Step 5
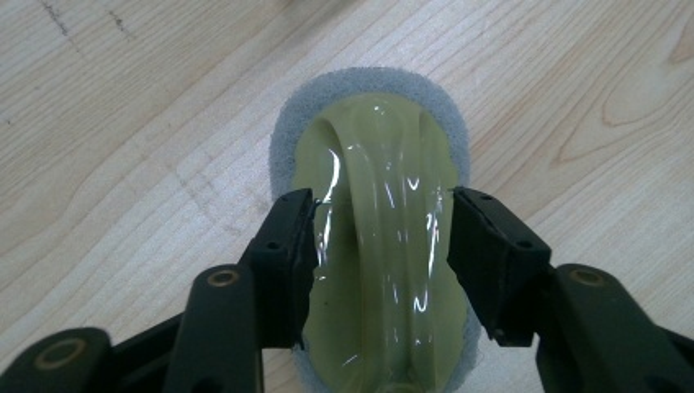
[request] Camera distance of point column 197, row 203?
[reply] 16 cm.
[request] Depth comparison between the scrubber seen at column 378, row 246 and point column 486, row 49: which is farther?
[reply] Point column 486, row 49.
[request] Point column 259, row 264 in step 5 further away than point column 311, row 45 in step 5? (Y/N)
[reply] N.
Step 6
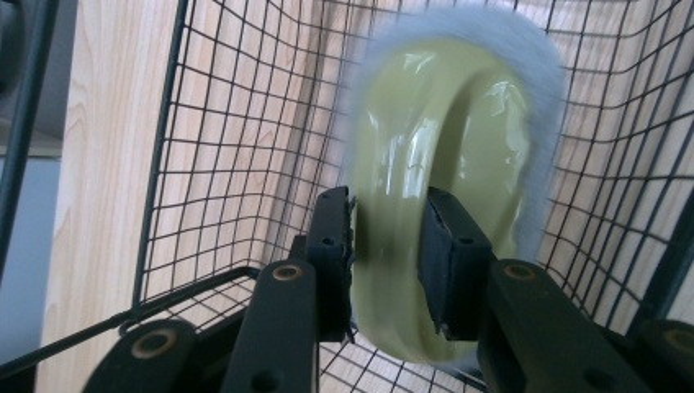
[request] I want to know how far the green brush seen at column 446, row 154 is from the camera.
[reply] 11 cm.
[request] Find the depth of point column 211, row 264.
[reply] 23 cm.
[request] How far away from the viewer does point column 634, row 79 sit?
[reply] 14 cm.
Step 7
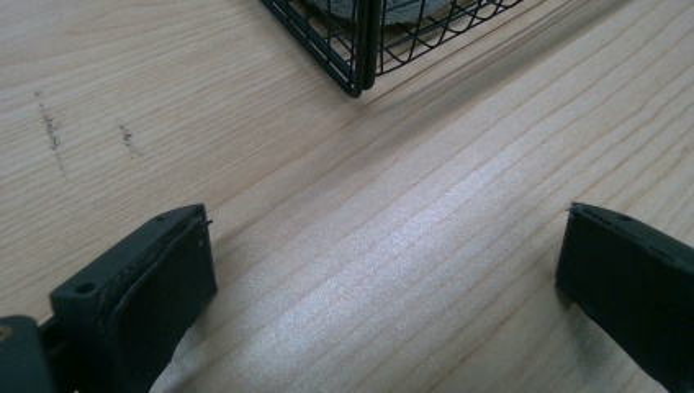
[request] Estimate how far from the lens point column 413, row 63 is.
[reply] 13 cm.
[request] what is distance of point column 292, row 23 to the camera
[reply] 14 cm.
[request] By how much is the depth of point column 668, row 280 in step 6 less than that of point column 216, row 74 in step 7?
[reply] 7 cm.
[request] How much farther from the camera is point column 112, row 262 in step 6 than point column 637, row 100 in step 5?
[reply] 10 cm.
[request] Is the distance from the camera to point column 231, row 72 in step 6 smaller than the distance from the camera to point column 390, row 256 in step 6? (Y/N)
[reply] N.
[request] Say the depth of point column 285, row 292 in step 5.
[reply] 7 cm.
